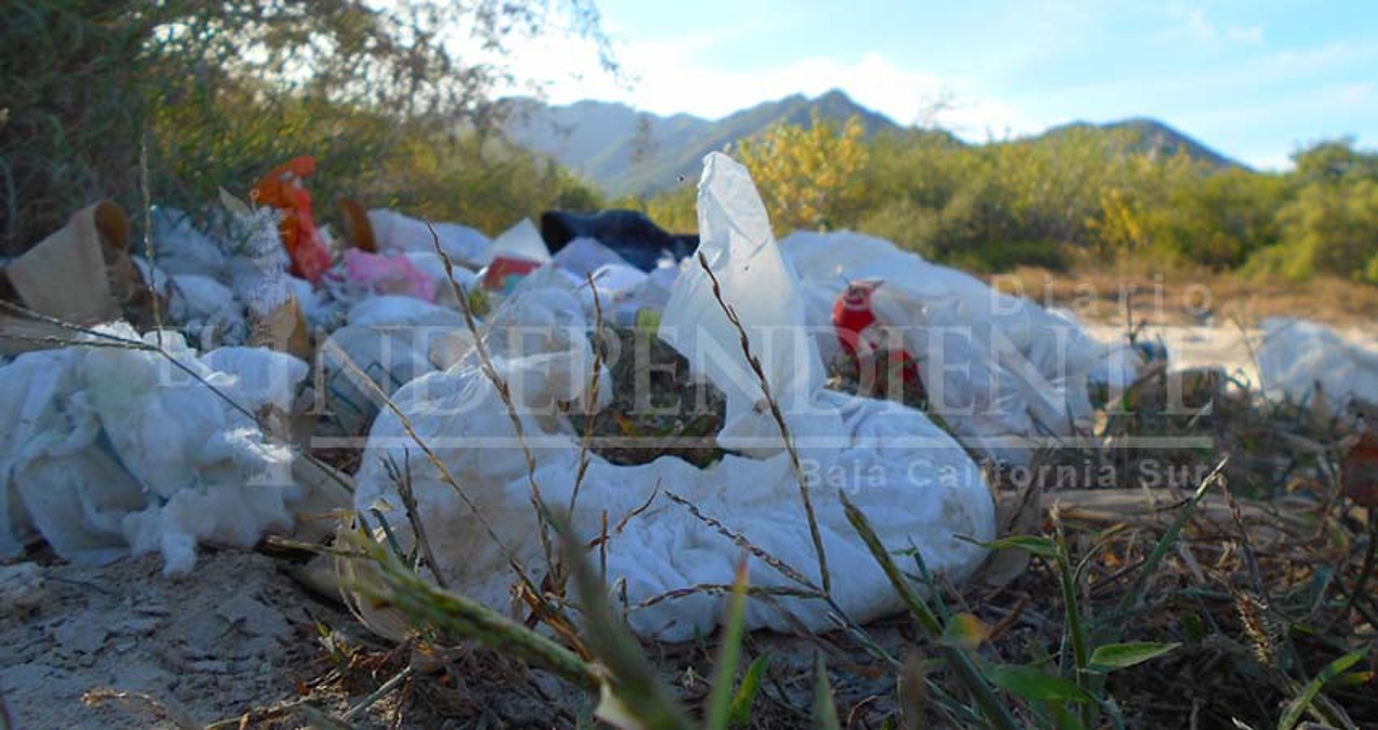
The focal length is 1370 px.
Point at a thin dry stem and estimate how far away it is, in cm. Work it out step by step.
Location: (506, 403)
Endpoints: (428, 221), (558, 571)
Span in the image = √((558 - 428)² + (571 - 221)²) = 373 px
Actual span ≈ 19.9 cm
Distance = focal length · actual span / span in the image = 1370 · 19.9 / 373 = 73.1 cm
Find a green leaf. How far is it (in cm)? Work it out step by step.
Location: (1036, 685)
Endpoints: (986, 672), (1093, 698)
Span in the image = √((1093 - 986)² + (698 - 672)²) = 110 px
Actual span ≈ 4.9 cm
Distance = focal length · actual span / span in the image = 1370 · 4.9 / 110 = 61.0 cm
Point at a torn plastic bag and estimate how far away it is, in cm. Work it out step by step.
Location: (637, 497)
Endpoints: (370, 433), (983, 482)
Span in the image = √((983 - 370)² + (482 - 433)²) = 615 px
Actual span ≈ 43.0 cm
Distance = focal length · actual span / span in the image = 1370 · 43.0 / 615 = 95.8 cm
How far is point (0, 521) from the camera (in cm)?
95.1
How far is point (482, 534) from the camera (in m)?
0.920
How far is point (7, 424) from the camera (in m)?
0.970
